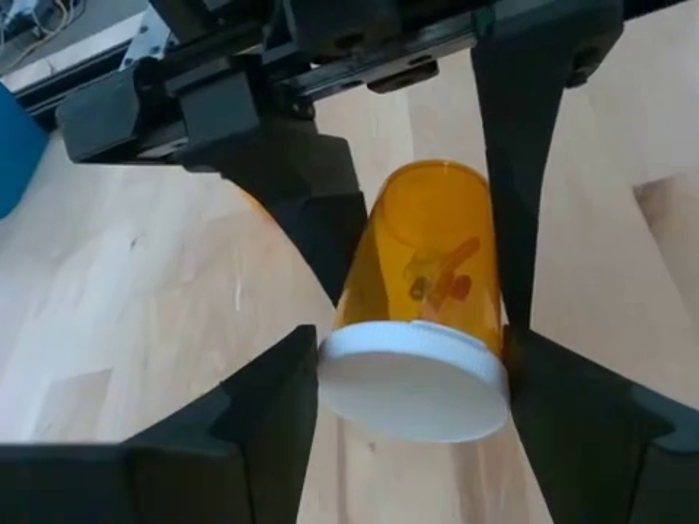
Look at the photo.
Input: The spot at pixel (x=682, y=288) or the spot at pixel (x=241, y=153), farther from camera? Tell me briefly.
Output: The spot at pixel (x=682, y=288) is farther.
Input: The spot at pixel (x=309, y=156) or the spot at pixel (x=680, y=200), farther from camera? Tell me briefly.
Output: The spot at pixel (x=680, y=200) is farther.
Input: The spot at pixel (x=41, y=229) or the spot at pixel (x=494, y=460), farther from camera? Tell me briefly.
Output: The spot at pixel (x=41, y=229) is farther.
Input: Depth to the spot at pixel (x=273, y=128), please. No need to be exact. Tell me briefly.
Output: Maybe 120 mm.
